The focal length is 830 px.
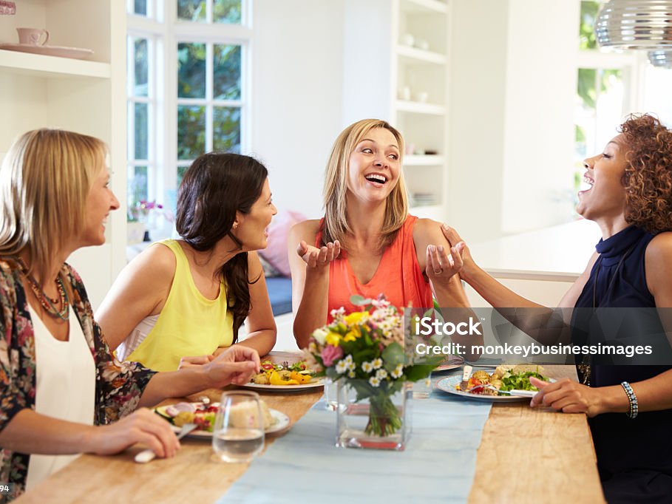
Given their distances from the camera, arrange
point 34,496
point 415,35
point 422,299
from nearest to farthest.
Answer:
point 34,496 → point 422,299 → point 415,35

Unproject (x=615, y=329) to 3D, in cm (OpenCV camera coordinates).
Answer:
(69, 19, 205)

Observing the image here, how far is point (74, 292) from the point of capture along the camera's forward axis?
1737 millimetres

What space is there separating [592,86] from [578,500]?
688cm

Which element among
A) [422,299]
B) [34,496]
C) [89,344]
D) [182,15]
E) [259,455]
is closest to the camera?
[34,496]

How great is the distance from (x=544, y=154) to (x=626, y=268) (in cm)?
539

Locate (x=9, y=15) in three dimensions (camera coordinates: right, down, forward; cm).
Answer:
(-138, -100, 349)

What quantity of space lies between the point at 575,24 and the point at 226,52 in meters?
3.24

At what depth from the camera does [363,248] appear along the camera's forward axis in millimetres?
2643

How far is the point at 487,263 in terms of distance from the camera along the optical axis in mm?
3321

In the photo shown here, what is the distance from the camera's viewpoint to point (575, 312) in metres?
2.23

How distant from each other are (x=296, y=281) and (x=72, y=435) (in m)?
1.34

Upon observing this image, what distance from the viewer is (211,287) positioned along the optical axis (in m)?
2.24

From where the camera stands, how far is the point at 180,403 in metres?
1.64

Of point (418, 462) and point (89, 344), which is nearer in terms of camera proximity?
point (418, 462)

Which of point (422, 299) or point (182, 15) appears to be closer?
point (422, 299)

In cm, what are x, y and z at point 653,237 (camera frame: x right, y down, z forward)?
(76, -3, 199)

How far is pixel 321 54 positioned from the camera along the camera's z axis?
5917mm

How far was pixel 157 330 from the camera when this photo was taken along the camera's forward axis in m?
2.15

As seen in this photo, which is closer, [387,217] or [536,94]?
[387,217]

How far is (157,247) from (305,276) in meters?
0.58

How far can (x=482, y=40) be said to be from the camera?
22.6ft

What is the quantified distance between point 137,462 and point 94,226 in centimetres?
49
